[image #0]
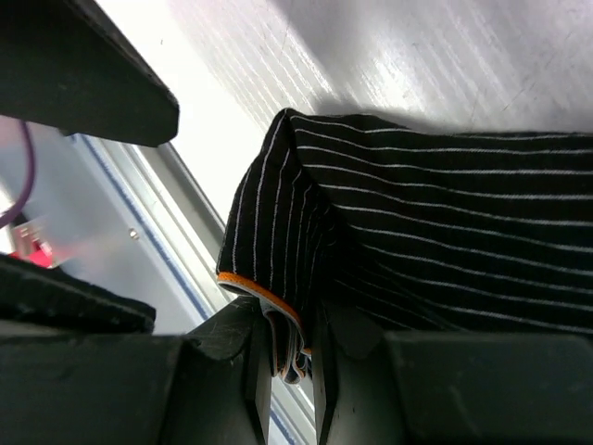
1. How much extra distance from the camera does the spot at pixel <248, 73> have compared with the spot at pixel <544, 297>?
4.8 centimetres
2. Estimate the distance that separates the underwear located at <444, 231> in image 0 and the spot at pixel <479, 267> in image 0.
1.2 centimetres
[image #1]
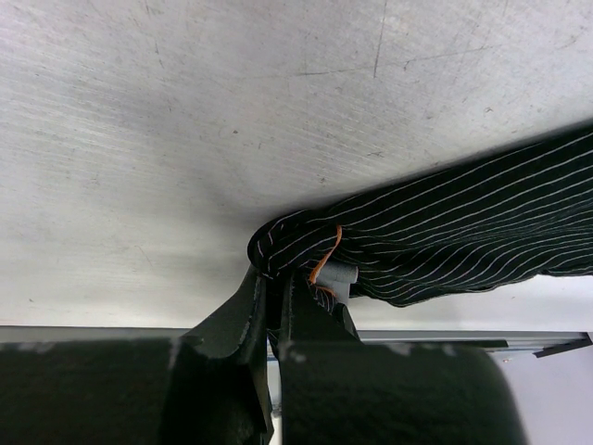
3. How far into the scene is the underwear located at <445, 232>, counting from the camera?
14.7 centimetres
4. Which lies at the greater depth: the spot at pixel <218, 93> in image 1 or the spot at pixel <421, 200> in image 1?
The spot at pixel <421, 200> in image 1
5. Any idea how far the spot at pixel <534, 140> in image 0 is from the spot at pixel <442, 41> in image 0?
3.1 centimetres
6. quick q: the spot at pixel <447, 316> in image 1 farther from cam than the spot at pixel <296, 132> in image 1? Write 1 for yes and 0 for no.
1
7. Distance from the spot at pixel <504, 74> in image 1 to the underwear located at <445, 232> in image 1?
6.7 centimetres
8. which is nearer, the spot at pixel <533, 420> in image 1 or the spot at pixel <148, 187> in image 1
The spot at pixel <148, 187> in image 1
